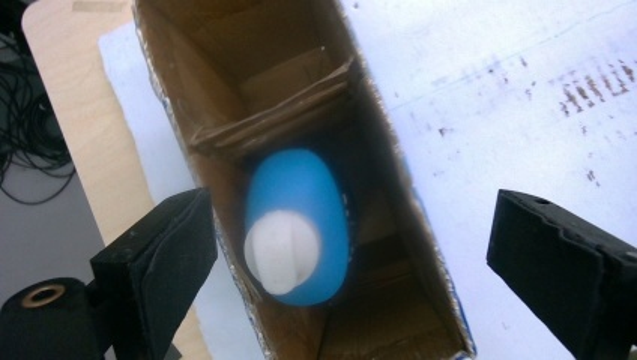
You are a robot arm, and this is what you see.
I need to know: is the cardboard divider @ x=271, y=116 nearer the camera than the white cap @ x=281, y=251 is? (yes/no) No.
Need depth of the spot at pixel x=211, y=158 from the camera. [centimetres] 19.2
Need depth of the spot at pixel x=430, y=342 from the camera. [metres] 0.177
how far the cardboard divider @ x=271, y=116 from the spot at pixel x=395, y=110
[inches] 7.0
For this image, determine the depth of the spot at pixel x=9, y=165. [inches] 44.7
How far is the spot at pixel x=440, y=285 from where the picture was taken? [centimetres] 16.4
